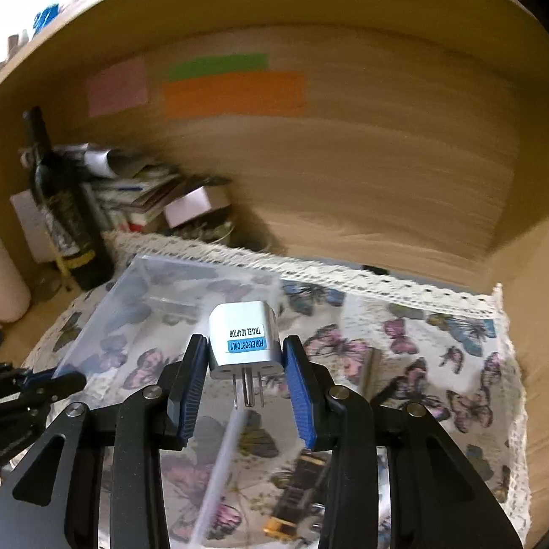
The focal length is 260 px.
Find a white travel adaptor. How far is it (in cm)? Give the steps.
Position in the image: (244, 330)
Endpoints: (210, 357), (281, 352)
Apparent span = √((281 − 210)² + (357 − 352)²) = 71 px
Real span ≈ 3.1 cm
Depth = focal length × real span ÷ apparent span = 260 × 3.1 ÷ 71 = 11.4 cm
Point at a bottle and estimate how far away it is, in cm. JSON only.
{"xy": [56, 189], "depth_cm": 26.1}
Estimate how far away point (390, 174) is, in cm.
28.4
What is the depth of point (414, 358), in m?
0.237
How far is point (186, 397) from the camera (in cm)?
7.7
